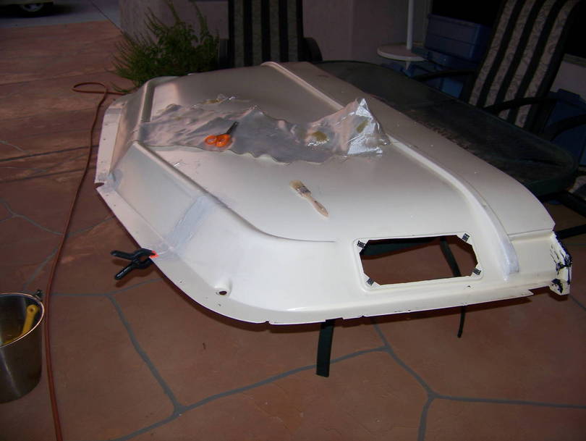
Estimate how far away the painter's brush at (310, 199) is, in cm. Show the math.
Opposite edges: (292, 181), (328, 215)
Real size across the view ~ 11.4 cm
Apparent size = sqrt((328 - 292)**2 + (215 - 181)**2) = 50 px
Focal length ~ 590 px
Distance = focal length * real size / apparent size = 590 * 11.4 / 50 = 134.5 cm
